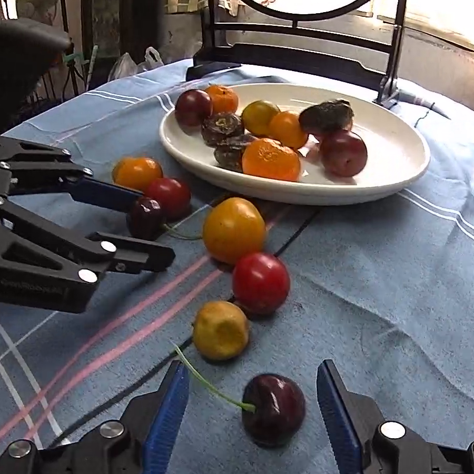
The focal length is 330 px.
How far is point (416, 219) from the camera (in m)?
0.231
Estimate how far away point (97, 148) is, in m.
0.301
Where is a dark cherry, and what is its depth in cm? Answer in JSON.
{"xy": [145, 220], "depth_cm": 19.4}
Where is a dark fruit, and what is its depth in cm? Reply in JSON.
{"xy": [276, 396], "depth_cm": 12.0}
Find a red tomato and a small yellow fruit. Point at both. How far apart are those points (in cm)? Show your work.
Red tomato: pixel (262, 277), depth ≈ 15.7 cm
Small yellow fruit: pixel (220, 325), depth ≈ 14.2 cm
Difference in the image plane ≈ 2.8 cm
Depth difference = 15.7 - 14.2 = 1.5 cm
Straight-line distance = √(difference in the image plane² + depth difference²) = √(2.8² + 1.5²) = 3.2 cm
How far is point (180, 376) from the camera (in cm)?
10.8
